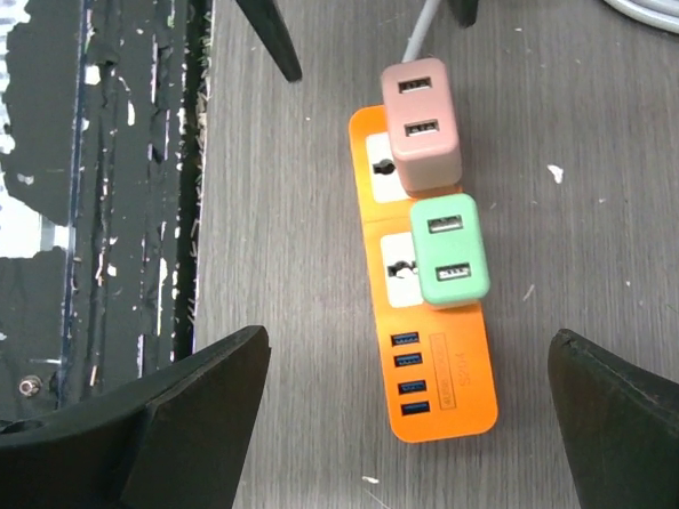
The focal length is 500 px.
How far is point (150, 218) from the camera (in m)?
0.268
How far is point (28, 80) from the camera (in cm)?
27.7
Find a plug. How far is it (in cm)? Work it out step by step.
Position in the image: (417, 99)
Endpoints: (410, 62), (432, 189)
Size in pixels = √((432 − 410)² + (189 − 62)²) = 129 px
True size ≈ 4.9 cm
Distance = focal length × true size ÷ size in pixels = 500 × 4.9 ÷ 129 = 19.0 cm
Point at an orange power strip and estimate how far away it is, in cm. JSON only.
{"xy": [434, 354], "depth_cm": 22.1}
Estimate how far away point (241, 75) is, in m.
0.274
